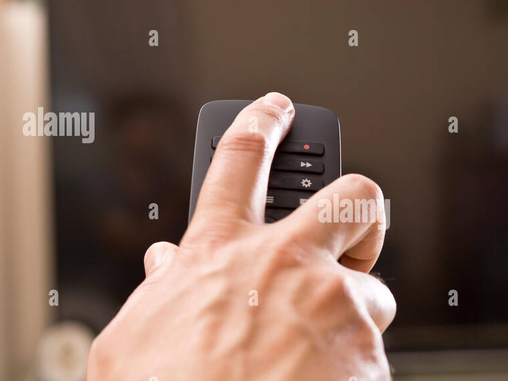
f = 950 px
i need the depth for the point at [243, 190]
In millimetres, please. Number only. 296
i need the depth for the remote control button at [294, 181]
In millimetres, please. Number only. 312
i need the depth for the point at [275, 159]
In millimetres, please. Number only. 311
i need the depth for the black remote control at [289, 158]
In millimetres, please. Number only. 313
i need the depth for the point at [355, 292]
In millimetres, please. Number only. 295
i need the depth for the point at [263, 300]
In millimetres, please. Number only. 290
